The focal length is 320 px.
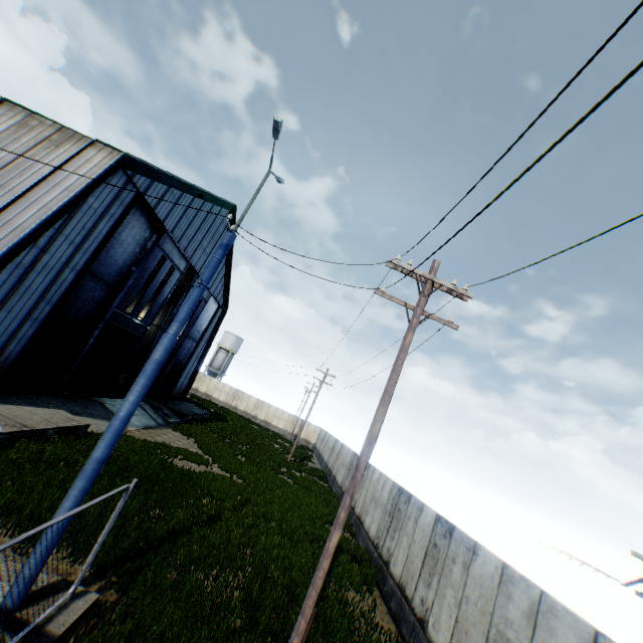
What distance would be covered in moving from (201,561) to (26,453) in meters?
6.96

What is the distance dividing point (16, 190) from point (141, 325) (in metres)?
10.4

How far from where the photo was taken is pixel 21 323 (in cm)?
1295

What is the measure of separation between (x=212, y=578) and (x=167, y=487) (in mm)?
5242

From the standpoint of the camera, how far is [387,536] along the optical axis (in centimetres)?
1414

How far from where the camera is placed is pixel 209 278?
706 centimetres

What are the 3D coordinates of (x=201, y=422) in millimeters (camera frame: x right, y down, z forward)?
(-11221, 9437, 30047)

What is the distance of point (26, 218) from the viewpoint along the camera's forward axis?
11594 mm

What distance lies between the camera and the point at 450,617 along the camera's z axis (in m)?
8.60

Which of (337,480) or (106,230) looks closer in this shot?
(106,230)

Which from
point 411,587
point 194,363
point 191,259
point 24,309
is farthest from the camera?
point 194,363

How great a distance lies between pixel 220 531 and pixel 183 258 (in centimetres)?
1740

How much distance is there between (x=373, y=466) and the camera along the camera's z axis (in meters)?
20.0

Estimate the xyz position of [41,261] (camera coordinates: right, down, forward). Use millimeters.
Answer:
(-10988, -2347, 12625)

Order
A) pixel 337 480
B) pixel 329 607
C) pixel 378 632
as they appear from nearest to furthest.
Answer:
1. pixel 329 607
2. pixel 378 632
3. pixel 337 480

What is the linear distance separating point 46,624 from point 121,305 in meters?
15.7

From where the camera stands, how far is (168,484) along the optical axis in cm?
1310

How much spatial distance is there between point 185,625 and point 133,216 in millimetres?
17285

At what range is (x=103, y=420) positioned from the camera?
16.9 meters

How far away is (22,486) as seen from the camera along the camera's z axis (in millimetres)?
8492

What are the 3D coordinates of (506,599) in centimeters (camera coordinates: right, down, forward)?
(418, 626, 725)

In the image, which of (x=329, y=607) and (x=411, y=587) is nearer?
(x=329, y=607)

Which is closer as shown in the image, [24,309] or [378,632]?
[378,632]
